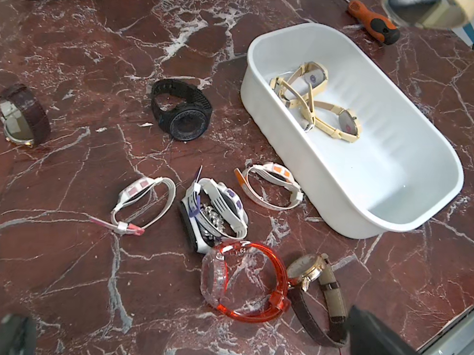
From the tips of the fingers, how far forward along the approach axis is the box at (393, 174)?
278 millimetres

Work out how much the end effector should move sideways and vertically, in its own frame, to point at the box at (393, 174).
252 millimetres to the right, 127 millimetres down

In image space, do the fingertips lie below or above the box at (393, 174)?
below

